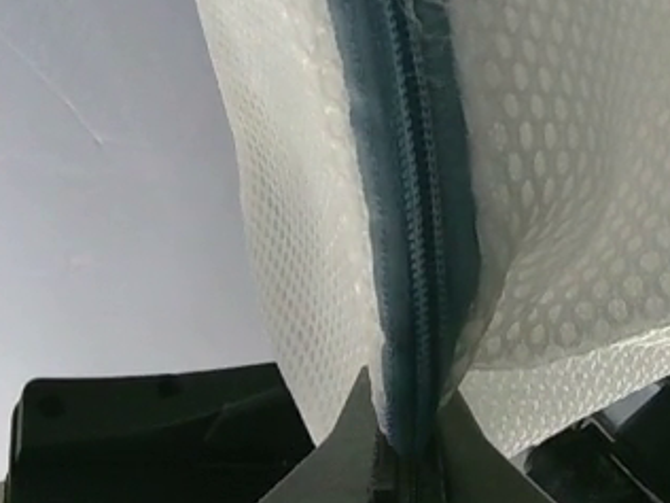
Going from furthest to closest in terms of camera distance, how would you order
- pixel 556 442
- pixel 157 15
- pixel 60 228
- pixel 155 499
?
pixel 60 228, pixel 157 15, pixel 556 442, pixel 155 499

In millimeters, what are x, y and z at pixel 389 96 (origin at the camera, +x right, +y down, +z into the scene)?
(7, -19, 104)

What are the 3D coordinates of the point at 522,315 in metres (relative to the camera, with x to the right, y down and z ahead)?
(0.030, 0.010, 0.129)

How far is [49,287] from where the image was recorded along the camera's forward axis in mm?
655

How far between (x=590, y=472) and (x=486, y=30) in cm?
44.3

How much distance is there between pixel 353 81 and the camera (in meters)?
0.105

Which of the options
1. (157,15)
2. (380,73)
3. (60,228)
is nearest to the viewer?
(380,73)

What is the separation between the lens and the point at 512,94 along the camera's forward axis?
115 millimetres

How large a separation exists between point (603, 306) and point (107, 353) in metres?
0.621

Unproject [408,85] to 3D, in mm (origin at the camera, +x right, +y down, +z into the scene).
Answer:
(9, -21, 105)

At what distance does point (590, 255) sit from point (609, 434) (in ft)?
1.414

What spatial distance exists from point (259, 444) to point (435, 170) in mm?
161

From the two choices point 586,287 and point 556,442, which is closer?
point 586,287

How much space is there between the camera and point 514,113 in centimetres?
11.5

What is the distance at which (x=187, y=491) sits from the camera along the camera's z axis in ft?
0.822

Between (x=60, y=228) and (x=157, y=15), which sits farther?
(x=60, y=228)

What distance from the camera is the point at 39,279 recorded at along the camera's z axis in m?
0.649

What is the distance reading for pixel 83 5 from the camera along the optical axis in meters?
0.565

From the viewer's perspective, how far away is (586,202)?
0.415ft

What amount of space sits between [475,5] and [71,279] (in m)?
0.593

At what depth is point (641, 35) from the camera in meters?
0.131

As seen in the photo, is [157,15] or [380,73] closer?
[380,73]
